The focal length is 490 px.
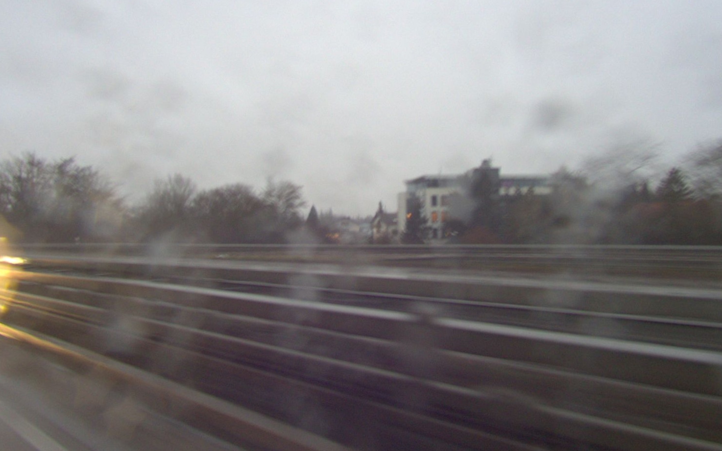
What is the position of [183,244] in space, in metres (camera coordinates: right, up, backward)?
(-13.37, -1.36, -35.98)

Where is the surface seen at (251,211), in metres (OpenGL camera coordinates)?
(-14.45, 1.71, -63.13)

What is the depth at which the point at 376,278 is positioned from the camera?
4423mm

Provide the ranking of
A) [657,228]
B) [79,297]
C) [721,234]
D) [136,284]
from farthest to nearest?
[657,228]
[721,234]
[79,297]
[136,284]

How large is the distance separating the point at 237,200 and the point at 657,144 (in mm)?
54969

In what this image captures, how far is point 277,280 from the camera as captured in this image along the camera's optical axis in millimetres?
14211

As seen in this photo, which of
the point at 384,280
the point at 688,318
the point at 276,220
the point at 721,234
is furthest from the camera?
the point at 276,220

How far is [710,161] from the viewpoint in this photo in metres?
35.3

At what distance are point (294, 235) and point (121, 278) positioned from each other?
160 feet

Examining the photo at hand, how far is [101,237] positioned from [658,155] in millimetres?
46246

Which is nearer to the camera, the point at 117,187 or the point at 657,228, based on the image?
the point at 657,228

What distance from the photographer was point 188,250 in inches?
1186

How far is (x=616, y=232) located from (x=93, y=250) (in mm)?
43459

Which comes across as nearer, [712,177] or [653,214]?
[653,214]

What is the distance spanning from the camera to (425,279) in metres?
4.07

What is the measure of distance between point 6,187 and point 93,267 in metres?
64.1

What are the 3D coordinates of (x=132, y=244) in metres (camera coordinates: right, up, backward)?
(-20.14, -1.60, -41.94)

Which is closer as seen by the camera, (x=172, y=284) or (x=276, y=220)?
(x=172, y=284)

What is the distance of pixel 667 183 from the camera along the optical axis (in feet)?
126

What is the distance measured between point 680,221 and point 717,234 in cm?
186

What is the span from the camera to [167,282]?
296 inches

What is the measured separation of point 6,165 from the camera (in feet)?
196

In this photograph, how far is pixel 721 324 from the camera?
3202mm
